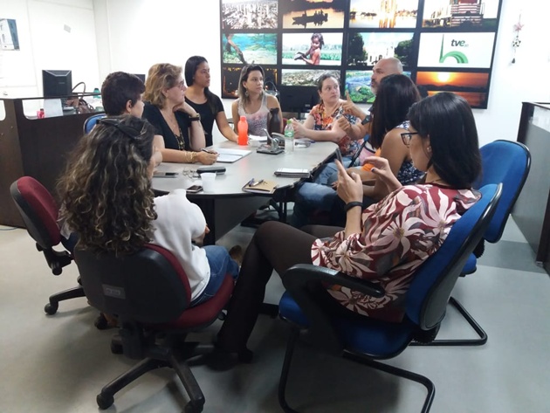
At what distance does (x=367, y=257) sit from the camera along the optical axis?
1238mm

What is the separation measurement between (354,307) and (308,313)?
0.17 meters

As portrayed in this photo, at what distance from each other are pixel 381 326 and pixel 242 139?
2073 millimetres

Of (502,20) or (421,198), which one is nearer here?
(421,198)

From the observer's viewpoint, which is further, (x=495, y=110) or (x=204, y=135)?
(x=495, y=110)

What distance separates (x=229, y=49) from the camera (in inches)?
223

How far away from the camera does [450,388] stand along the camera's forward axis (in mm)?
1760

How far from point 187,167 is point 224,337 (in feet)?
3.24

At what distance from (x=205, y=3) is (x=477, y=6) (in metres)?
3.41

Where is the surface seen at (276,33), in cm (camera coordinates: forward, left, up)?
(539, -2, 226)

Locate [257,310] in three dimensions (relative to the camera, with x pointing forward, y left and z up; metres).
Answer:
(1.77, 0.07, -0.44)

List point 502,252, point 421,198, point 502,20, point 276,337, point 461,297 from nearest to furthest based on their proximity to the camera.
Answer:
point 421,198 → point 276,337 → point 461,297 → point 502,252 → point 502,20

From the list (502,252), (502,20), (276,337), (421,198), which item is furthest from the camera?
(502,20)

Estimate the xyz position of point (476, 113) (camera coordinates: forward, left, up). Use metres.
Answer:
(4.78, -2.33, 1.07)

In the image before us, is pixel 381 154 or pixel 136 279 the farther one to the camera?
pixel 381 154

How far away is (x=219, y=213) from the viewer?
2334 mm

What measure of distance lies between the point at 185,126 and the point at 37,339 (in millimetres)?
1589

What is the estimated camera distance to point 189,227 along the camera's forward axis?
1.40 meters

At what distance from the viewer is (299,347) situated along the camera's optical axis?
1994 mm

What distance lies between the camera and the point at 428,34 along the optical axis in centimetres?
473

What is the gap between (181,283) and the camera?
1345 millimetres

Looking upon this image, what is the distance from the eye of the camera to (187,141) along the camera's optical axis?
113 inches

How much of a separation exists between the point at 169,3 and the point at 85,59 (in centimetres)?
157
